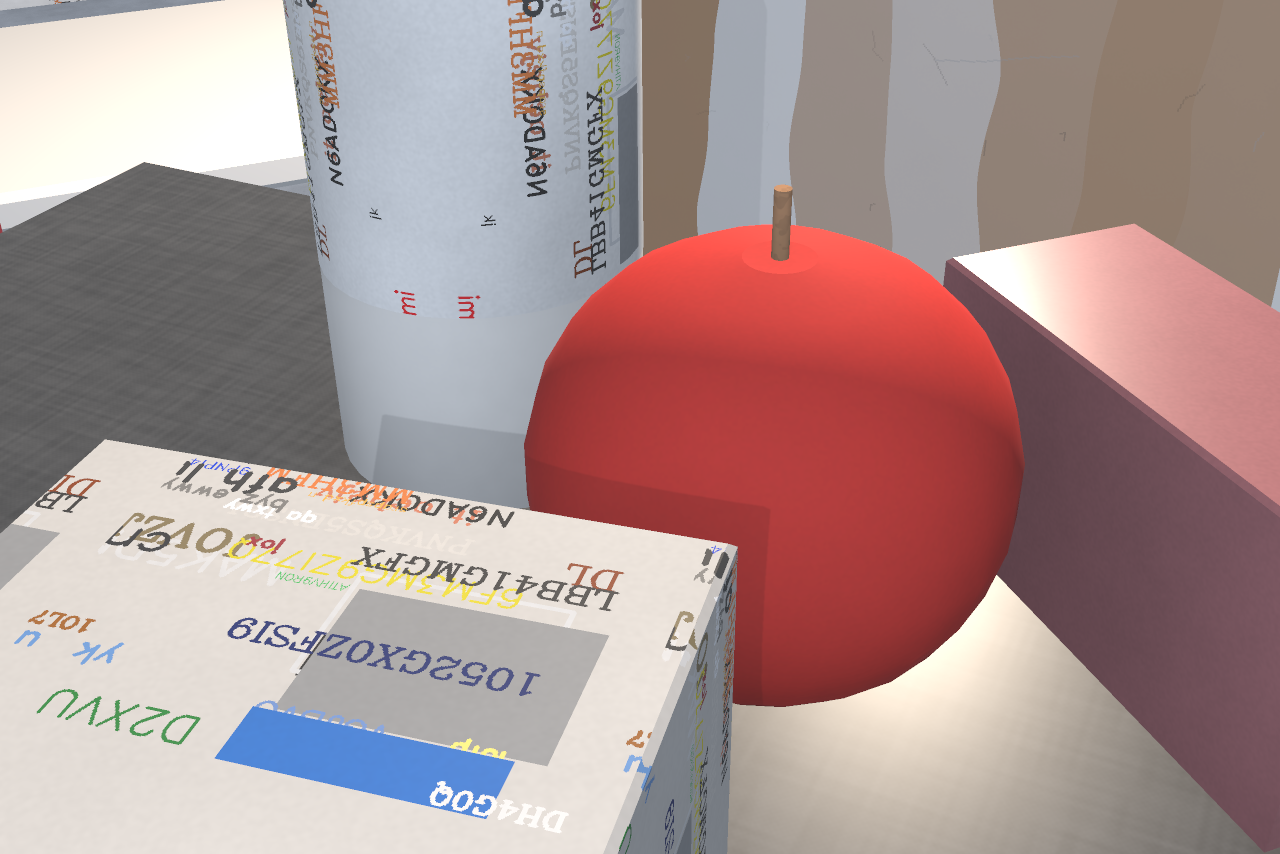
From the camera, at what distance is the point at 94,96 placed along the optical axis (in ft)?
3.854

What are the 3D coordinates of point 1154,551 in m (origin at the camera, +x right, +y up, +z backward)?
(0.073, -0.018, -0.207)

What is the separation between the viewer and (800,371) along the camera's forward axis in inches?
7.31

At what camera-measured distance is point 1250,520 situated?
0.187 meters

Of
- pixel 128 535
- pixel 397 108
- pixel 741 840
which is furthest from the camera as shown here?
pixel 397 108

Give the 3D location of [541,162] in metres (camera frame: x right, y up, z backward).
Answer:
(-0.016, 0.043, -0.235)

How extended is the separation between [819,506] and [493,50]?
3.55 inches

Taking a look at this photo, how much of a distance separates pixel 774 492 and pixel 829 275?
0.033 m

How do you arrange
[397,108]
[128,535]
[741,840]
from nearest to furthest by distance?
1. [128,535]
2. [741,840]
3. [397,108]

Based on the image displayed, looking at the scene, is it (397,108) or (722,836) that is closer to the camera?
(722,836)

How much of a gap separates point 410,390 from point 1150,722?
0.436ft

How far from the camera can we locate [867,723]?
220 mm

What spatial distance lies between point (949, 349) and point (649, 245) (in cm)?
44.1

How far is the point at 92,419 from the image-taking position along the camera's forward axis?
0.971 ft

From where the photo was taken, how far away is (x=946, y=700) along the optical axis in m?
0.224

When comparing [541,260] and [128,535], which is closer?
[128,535]

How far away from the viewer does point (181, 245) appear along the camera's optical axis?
36.6cm

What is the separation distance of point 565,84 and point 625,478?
0.243 feet

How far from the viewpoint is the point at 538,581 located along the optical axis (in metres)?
0.134

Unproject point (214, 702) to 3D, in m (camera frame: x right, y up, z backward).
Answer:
(-0.035, -0.023, -0.121)

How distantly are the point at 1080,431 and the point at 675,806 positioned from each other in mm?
114

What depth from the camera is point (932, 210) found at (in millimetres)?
563

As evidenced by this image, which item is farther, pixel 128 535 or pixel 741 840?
pixel 741 840
